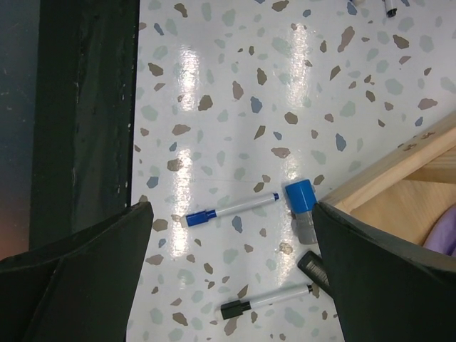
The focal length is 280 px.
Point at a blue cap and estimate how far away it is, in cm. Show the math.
Pixel: (300, 192)
Opposite edges: (296, 182), (306, 211)
Apparent size = √((306 - 296)² + (211 - 182)²) = 31 px
Actual size ≈ 3.1 cm
Depth = focal length · actual size / apparent size = 280 · 3.1 / 31 = 28.0 cm
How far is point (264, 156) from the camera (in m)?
0.31
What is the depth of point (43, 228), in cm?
31.8
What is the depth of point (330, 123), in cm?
31.1
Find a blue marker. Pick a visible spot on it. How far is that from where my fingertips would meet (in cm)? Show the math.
Where the fingertips would meet: at (231, 209), depth ≈ 14.9 cm
Blue marker: at (200, 217), depth ≈ 30.8 cm
Ahead = object depth - fingertip depth = 30.8 - 14.9 = 15.9 cm
Right of the fingertips ≈ -3.5 cm
Down from the fingertips ≈ 2.8 cm
Total distance = √(ahead² + right² + down²) = √(15.9² + (-3.5)² + 2.8²) = 16.5 cm
